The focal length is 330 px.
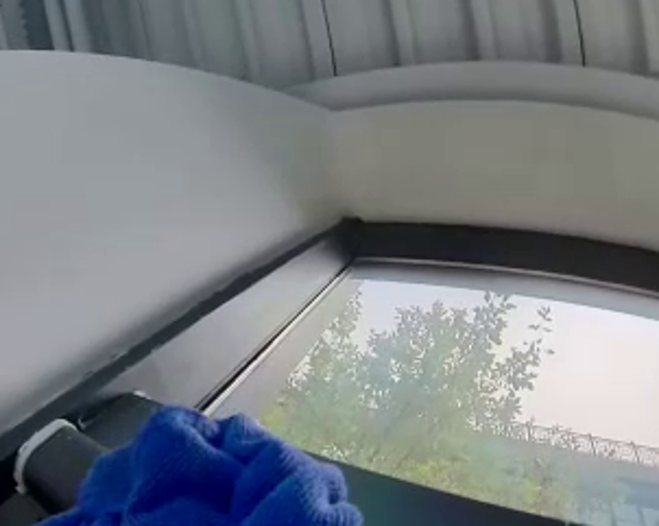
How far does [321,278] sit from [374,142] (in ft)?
1.334

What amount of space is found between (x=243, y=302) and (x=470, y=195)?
25.81 inches

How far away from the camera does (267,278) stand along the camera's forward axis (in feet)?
1.469

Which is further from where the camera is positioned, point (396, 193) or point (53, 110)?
point (396, 193)

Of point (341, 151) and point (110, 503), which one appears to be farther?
point (341, 151)

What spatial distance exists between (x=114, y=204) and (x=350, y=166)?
70.7 cm

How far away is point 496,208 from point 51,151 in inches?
33.79

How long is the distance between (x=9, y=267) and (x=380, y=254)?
0.792 metres

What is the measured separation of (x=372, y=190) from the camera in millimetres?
897

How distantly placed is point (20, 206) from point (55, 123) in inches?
2.95

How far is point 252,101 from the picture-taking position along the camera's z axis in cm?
48.5

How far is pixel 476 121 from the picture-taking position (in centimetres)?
78.5

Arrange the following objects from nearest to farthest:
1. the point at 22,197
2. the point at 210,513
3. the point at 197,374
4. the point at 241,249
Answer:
the point at 210,513
the point at 22,197
the point at 197,374
the point at 241,249

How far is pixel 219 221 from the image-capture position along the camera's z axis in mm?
406

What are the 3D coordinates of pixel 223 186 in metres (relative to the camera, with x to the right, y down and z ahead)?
(-0.128, -0.101, 0.417)

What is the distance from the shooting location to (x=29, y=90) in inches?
7.12

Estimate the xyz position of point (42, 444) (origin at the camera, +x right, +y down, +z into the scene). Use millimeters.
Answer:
(-151, 90, 112)

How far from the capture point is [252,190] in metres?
0.484

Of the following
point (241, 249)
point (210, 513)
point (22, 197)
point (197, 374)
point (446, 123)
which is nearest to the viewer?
point (210, 513)

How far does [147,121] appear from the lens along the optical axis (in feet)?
0.970

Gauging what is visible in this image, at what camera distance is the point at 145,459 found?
0.225 feet

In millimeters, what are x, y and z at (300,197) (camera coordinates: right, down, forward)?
(-52, -124, 648)
